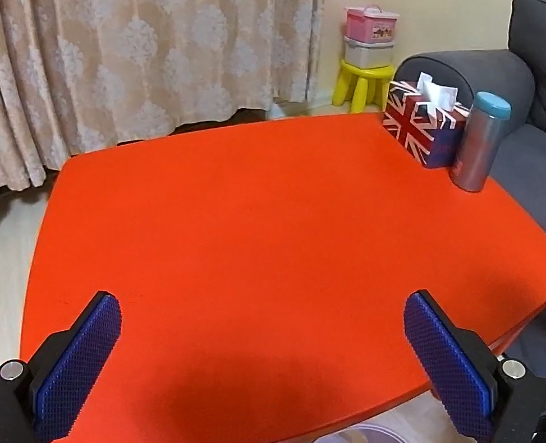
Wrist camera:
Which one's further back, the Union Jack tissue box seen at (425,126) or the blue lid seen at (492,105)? The Union Jack tissue box
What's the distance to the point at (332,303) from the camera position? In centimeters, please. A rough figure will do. Around 36 cm
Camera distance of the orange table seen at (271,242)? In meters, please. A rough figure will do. Around 0.42 m
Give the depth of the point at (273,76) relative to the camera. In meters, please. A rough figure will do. Around 1.41 m
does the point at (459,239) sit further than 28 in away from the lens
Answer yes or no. No
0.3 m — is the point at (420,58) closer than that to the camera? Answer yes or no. No
